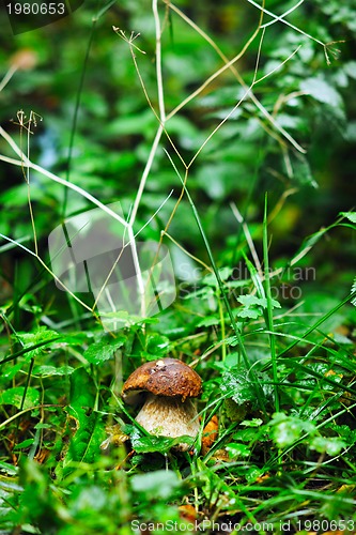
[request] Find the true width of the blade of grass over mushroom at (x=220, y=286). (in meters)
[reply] 0.004 meters.
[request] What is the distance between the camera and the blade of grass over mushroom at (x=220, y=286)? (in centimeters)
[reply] 71.1 centimeters.
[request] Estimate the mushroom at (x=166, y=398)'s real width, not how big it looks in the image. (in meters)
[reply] 0.072 meters.
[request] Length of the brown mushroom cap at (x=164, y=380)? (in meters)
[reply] 0.073 meters.
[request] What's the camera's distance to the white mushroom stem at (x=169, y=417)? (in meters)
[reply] 0.708 meters.
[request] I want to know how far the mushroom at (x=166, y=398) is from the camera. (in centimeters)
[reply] 72.3 centimeters.
